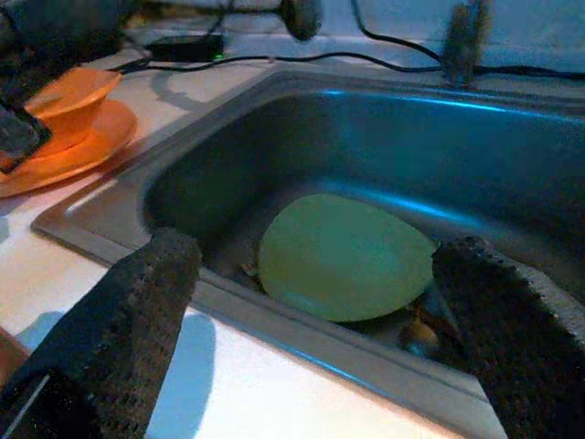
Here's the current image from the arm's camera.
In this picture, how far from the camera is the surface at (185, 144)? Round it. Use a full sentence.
The photo places the surface at (185, 144) at a depth of 40 centimetres.
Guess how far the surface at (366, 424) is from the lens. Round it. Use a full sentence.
Judging by eye, the surface at (366, 424) is 16 centimetres from the camera.
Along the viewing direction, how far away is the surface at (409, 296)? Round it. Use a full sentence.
The estimated depth of the surface at (409, 296) from the camera is 41 centimetres.
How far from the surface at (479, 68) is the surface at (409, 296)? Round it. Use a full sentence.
The real-world distance between the surface at (409, 296) and the surface at (479, 68) is approximately 31 centimetres.
